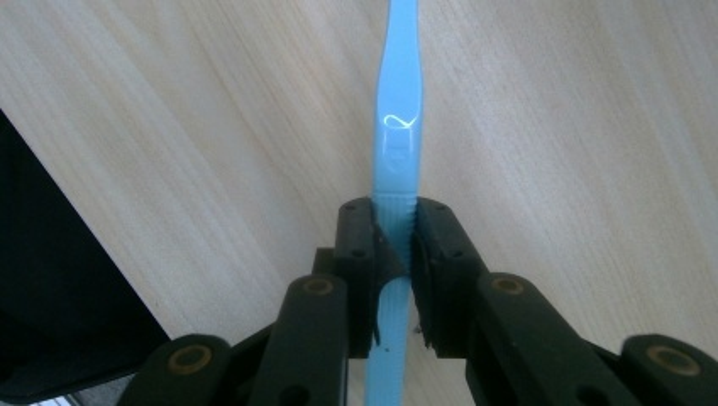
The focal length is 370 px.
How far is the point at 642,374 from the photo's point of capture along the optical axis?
0.053 m

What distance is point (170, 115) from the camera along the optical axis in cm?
13.1

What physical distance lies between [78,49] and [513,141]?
0.155m

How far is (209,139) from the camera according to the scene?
132 millimetres

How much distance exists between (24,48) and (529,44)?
17.3 cm

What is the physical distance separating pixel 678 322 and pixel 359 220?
0.459ft

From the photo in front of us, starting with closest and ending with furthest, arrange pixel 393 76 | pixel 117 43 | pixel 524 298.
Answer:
1. pixel 524 298
2. pixel 393 76
3. pixel 117 43

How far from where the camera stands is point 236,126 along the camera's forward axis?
5.16 inches

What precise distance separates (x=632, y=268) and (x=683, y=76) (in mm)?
69

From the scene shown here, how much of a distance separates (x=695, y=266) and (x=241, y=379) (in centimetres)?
16.4

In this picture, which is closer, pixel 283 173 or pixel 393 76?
pixel 393 76

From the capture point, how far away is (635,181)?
0.429ft

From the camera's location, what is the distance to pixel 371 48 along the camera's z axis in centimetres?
12.4

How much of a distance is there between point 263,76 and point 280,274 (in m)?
0.073

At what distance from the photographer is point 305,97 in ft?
0.421

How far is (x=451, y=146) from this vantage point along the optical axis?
5.14 inches

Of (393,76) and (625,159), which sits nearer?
(393,76)

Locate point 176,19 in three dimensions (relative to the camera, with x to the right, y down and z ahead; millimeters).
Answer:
(-62, -62, 124)

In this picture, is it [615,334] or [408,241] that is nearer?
[408,241]

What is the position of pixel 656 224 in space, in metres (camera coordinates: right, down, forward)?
(0.109, 0.008, 0.134)

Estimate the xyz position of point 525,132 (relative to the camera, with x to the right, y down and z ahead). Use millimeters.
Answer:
(59, -25, 129)

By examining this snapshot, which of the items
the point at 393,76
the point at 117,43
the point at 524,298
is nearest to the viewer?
the point at 524,298

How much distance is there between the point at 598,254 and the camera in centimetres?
13.7
